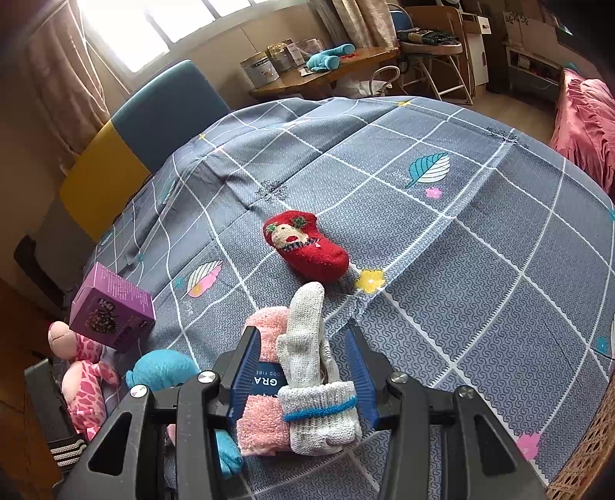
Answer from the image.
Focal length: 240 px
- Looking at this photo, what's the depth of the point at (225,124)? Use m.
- 0.526 m
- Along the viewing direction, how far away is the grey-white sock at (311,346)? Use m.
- 0.143 m
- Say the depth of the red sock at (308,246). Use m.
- 0.213 m
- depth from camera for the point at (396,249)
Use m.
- 0.207 m
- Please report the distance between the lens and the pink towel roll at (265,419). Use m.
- 0.135 m
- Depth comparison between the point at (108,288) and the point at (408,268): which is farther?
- the point at (108,288)
